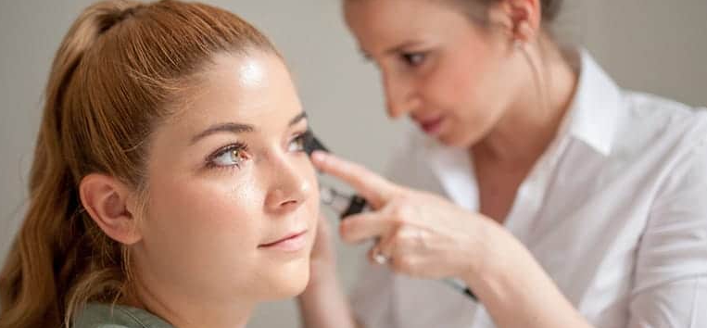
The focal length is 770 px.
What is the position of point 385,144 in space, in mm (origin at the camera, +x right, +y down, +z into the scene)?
(57, -35, 1360)

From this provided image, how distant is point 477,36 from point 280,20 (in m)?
0.32

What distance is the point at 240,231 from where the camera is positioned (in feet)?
2.31

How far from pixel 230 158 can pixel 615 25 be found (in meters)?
0.85

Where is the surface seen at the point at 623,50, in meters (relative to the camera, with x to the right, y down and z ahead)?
(0.46, -0.19, 1.31)

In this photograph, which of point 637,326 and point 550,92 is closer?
point 637,326

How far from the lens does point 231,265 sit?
2.34ft

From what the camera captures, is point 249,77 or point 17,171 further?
point 17,171

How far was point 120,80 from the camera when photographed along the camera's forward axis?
0.70 metres

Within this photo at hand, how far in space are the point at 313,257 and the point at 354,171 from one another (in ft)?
0.72

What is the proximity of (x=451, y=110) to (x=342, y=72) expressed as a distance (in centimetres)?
29

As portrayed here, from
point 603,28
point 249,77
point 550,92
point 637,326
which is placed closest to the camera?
point 249,77

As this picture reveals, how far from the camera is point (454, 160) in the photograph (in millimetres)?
1189

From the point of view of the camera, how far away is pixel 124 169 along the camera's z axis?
709 mm

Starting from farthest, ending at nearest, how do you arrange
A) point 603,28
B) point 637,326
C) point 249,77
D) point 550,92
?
point 603,28
point 550,92
point 637,326
point 249,77

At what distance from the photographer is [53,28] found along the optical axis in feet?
3.23

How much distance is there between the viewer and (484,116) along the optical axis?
105 centimetres

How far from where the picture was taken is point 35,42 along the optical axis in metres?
0.98

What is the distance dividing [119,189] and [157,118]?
8cm

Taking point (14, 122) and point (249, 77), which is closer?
point (249, 77)

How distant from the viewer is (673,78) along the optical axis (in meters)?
1.28

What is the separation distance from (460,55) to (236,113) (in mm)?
397

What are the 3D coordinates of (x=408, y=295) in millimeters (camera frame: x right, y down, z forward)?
(84, 200, 1174)
